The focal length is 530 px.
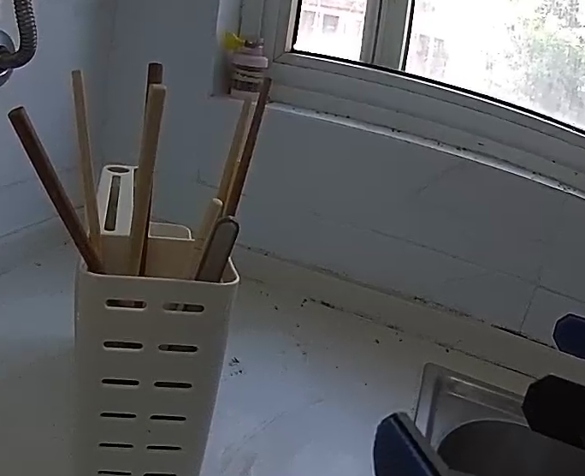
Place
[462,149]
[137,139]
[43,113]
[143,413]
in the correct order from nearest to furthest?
1. [143,413]
2. [43,113]
3. [462,149]
4. [137,139]

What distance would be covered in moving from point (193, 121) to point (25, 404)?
16.29 inches

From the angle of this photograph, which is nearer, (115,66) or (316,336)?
(316,336)

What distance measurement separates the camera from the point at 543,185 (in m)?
0.553

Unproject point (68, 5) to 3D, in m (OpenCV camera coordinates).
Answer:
(-0.249, -0.284, 0.543)

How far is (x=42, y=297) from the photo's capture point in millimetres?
517

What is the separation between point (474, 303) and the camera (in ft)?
2.008

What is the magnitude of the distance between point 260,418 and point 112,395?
0.622ft

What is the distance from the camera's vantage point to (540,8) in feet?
1.980

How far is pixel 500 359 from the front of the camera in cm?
60.1

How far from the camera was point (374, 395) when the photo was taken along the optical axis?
1.605 feet

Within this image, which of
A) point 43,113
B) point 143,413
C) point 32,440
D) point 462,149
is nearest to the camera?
point 143,413

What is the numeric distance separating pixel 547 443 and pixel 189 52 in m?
0.621

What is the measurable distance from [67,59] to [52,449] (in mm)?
460

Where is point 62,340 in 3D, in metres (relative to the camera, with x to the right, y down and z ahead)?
(-0.215, 0.096, 0.457)

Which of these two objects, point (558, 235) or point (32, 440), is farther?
point (558, 235)

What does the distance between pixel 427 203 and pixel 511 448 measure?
11.32 inches

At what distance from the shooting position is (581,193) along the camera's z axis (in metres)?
0.561

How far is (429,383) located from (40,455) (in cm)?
38.0

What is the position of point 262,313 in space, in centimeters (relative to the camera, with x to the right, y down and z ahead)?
(-3.3, 8.6, 59.6)

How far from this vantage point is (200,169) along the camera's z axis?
0.668 metres

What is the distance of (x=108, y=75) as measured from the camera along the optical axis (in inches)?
26.13

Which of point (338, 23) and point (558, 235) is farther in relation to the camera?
point (338, 23)
